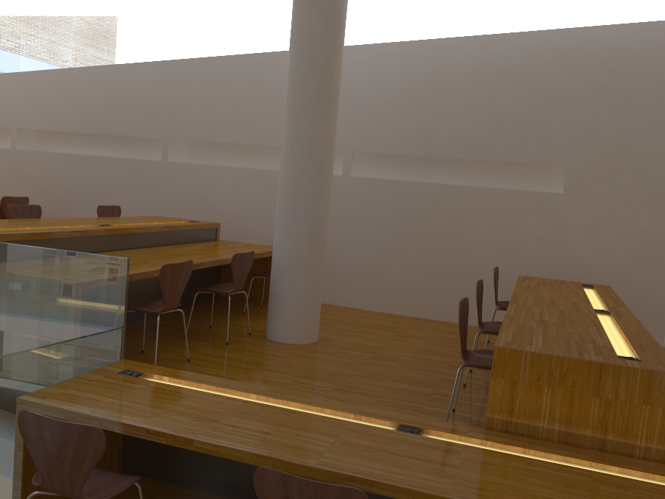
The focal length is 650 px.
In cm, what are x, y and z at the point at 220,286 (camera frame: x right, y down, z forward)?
(-91, 30, 525)

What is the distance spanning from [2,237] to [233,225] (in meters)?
3.43

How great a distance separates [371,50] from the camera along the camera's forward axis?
6697mm

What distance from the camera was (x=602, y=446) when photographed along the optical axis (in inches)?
110

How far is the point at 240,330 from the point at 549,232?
3083mm

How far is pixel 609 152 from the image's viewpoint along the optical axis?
6079mm

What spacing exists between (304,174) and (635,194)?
317 centimetres

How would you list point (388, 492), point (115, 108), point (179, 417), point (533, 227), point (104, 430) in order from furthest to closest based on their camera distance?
point (115, 108)
point (533, 227)
point (104, 430)
point (179, 417)
point (388, 492)

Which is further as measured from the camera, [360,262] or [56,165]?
[56,165]

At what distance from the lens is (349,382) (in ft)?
13.9

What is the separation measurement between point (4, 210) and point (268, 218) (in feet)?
9.06

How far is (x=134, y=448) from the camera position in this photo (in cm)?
346

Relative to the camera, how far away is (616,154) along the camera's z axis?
6.06 meters

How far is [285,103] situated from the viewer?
5084 millimetres

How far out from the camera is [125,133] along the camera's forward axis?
7652mm

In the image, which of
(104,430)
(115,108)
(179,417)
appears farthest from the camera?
(115,108)

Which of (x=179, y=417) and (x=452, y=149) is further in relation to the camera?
(x=452, y=149)

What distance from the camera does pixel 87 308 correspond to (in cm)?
353

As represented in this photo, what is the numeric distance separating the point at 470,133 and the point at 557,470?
442 cm

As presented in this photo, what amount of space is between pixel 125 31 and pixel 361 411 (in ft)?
20.7

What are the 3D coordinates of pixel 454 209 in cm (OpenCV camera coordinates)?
(122, -40, 654)

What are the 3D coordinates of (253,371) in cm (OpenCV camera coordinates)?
(-52, 80, 428)

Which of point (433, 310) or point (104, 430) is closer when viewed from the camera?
point (104, 430)
